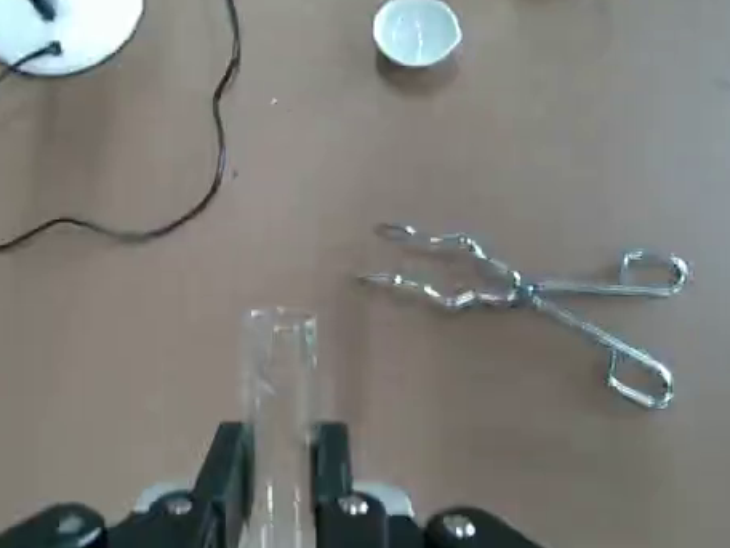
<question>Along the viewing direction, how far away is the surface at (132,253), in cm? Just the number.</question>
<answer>44.9</answer>
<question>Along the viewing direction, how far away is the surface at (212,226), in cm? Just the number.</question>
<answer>45.8</answer>
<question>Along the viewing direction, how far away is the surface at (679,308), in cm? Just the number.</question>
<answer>46.6</answer>
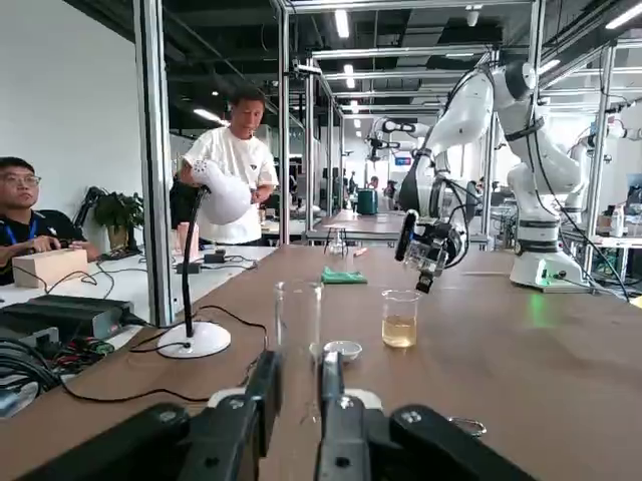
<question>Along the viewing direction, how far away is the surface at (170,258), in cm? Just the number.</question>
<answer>84.8</answer>
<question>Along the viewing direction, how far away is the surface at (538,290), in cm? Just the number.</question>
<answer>117.7</answer>
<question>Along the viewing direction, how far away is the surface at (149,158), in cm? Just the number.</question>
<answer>79.4</answer>
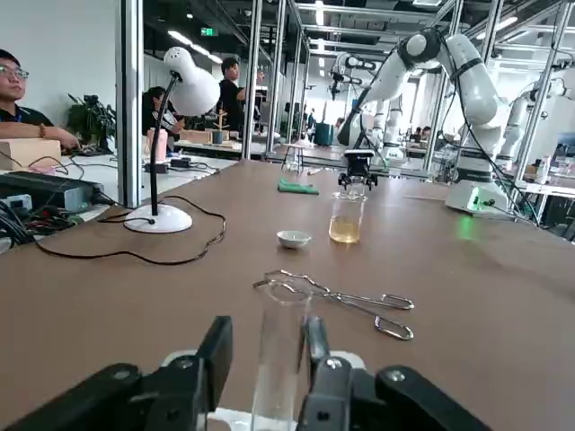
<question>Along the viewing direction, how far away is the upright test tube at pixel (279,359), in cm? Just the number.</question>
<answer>14.1</answer>
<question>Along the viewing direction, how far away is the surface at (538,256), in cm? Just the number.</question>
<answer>81.4</answer>
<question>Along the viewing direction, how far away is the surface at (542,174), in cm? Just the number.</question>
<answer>253.8</answer>
